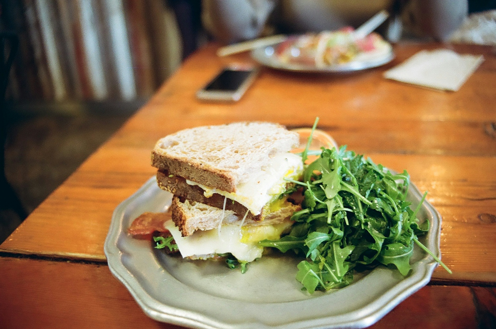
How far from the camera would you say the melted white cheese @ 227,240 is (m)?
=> 0.382 meters
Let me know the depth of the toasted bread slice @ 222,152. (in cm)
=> 41.6 centimeters
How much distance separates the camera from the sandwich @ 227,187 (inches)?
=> 14.8 inches
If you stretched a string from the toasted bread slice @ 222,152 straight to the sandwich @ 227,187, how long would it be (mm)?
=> 49 millimeters
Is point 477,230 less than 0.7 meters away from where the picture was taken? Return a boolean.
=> true
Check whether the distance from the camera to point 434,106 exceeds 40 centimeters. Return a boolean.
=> true
